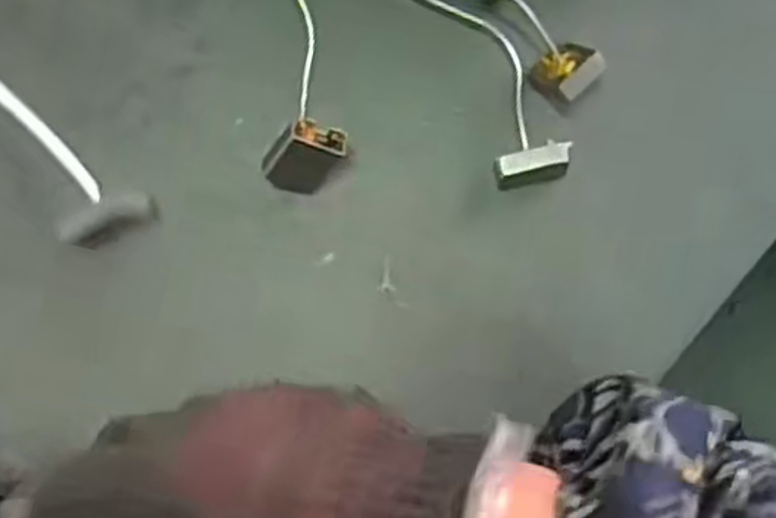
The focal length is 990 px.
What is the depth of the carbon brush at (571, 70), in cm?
47.0
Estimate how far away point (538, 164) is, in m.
0.461
